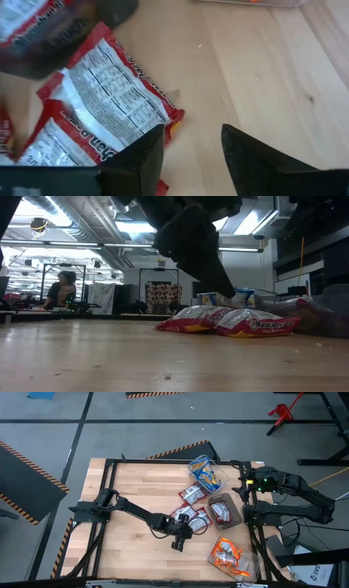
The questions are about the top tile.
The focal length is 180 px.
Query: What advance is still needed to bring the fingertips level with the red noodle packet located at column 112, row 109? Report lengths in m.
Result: 0.046
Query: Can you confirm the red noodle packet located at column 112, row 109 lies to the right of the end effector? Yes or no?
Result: no
